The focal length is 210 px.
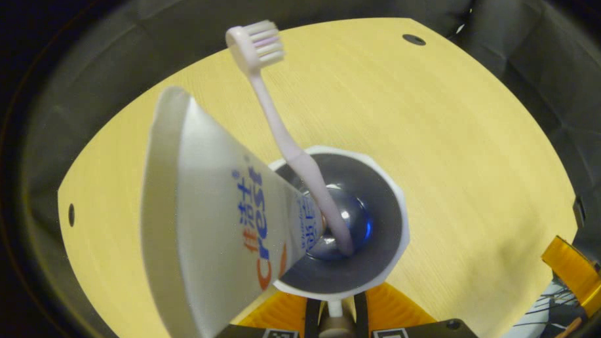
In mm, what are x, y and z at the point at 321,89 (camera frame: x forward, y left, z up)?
(273, -26, 127)

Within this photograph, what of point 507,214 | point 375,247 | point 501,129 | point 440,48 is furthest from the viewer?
point 440,48

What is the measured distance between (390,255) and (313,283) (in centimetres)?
4.4

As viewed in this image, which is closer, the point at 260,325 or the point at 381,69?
the point at 260,325

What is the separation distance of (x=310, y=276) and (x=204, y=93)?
1.060 ft

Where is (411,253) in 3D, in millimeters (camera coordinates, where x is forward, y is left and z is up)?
(184, -116, -102)

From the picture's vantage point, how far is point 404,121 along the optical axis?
24.4 cm

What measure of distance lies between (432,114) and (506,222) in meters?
0.213

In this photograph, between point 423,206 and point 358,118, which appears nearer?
point 423,206

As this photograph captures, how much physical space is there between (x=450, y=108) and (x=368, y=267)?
0.971 feet

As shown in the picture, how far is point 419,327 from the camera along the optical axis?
0.164 ft

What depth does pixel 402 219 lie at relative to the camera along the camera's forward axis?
0.091 meters

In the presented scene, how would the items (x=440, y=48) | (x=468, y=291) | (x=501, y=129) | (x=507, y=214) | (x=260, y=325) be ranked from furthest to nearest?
(x=440, y=48)
(x=501, y=129)
(x=507, y=214)
(x=468, y=291)
(x=260, y=325)

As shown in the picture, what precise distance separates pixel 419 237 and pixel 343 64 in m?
0.301

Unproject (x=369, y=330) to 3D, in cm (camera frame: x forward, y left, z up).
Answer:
(5.9, -2.6, -7.7)

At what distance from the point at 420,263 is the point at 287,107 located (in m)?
0.268

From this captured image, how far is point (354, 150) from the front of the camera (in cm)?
23.3

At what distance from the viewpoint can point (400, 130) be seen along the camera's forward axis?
24.0cm

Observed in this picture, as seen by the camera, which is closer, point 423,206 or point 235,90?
point 423,206

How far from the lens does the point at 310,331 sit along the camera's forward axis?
64 mm

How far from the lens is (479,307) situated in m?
0.136

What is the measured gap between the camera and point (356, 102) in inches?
10.24

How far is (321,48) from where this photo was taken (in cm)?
31.3
